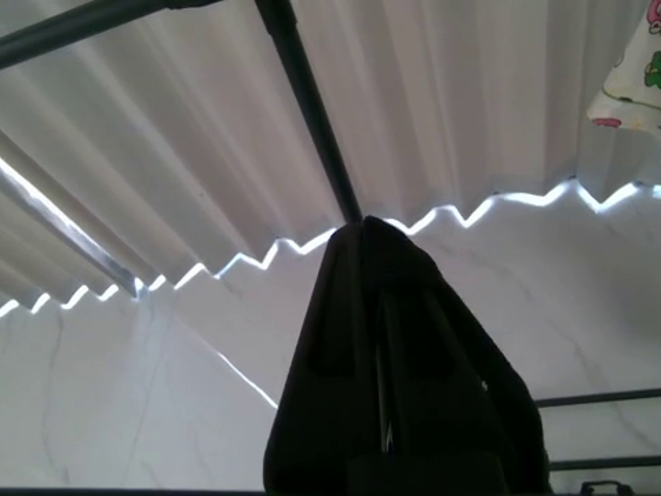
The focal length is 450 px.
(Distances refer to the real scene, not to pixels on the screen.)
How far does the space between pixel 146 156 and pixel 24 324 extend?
1.062 m

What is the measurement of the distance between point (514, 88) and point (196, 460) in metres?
1.315

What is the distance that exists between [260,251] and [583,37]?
1.125 meters

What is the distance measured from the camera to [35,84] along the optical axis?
108.1 cm

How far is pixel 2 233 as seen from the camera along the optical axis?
5.056 ft

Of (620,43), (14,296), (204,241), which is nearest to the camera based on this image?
(620,43)

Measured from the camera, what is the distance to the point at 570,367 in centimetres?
112.2

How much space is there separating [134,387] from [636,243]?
1.602 meters

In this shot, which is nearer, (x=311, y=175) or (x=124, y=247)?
(x=311, y=175)

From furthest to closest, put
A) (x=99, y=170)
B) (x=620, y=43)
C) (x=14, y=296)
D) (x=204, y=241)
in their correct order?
(x=14, y=296) → (x=204, y=241) → (x=99, y=170) → (x=620, y=43)

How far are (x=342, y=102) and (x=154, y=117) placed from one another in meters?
0.492

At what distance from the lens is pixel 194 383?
1415 mm

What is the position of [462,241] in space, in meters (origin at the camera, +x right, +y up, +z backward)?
(0.417, 0.019, -1.415)

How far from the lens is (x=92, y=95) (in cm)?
110.9

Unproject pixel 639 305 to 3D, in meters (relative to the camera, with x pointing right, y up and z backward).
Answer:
(0.802, -0.148, -1.155)

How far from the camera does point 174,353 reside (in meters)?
1.503

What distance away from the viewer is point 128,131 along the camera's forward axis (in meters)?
1.198

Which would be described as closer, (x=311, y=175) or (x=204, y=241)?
(x=311, y=175)

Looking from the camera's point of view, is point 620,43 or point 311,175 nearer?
point 620,43

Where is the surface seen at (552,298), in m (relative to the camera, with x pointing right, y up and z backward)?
(0.615, -0.139, -1.233)

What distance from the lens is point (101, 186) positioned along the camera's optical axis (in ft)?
4.454

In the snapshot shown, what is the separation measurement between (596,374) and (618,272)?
305 millimetres

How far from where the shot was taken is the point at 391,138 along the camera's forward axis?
3.988 ft
